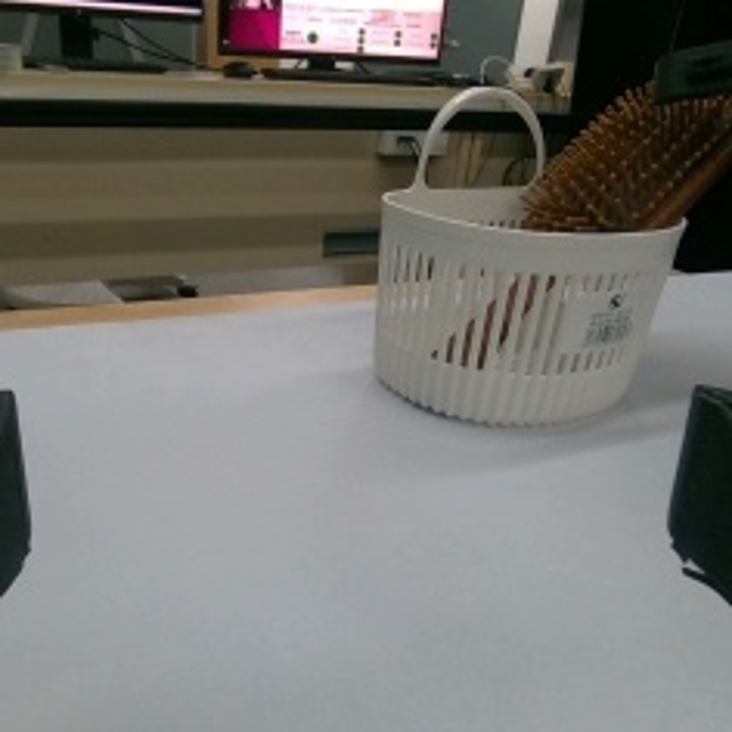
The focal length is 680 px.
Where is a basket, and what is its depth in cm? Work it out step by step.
Location: (516, 308)
Edge pixels: (382, 220), (652, 313)
Apparent span = sqrt((652 - 382)^2 + (313 - 220)^2) = 286 px
True span: about 14.1 cm
Distance from the camera = focal length * true span / apparent span = 680 * 14.1 / 286 = 33.5 cm
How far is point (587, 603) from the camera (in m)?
0.23
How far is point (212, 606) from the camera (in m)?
0.22
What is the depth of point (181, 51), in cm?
193.2
